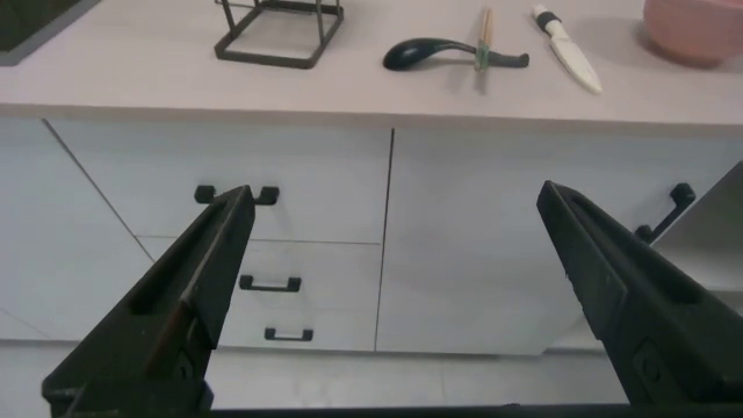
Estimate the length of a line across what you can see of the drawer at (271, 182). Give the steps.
Actual size: about 36.1 cm
Edge pixels: (91, 177), (386, 186)
Size in the image = sqrt((386 - 91)^2 + (186 - 177)^2) = 295 px
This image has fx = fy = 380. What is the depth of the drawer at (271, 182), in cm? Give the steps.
Distance = focal length * actual size / size in the image = 380 * 36.1 / 295 = 46.5 cm
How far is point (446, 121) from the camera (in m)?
0.374
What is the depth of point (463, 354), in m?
1.007
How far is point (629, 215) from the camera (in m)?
0.511
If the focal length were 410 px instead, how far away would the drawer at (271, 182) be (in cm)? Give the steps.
Distance = focal length * actual size / size in the image = 410 * 36.1 / 295 = 50.2 cm
